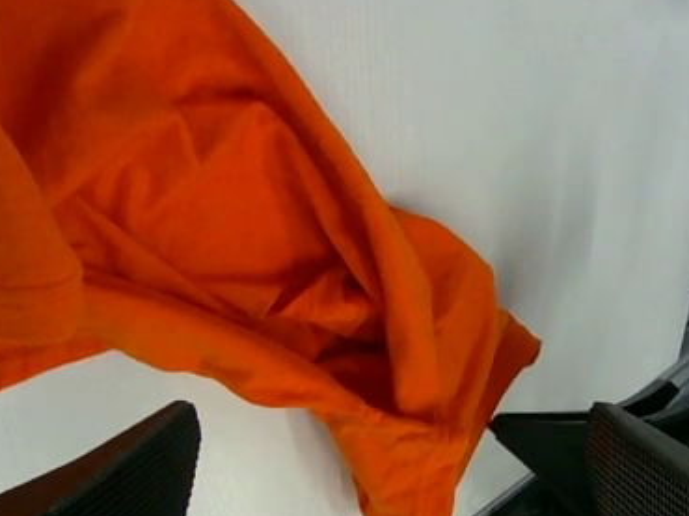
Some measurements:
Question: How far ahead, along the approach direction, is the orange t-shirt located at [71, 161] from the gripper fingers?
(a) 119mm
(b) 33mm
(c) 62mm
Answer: a

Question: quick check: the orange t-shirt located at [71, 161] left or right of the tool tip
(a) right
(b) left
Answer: b

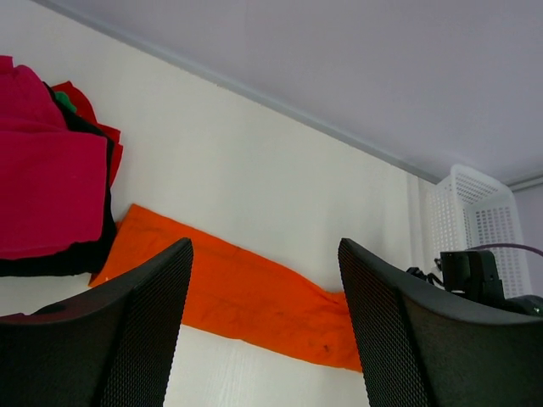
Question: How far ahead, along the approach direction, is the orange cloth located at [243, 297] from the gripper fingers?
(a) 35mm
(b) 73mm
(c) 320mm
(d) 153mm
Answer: d

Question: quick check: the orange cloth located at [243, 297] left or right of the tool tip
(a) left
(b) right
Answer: a

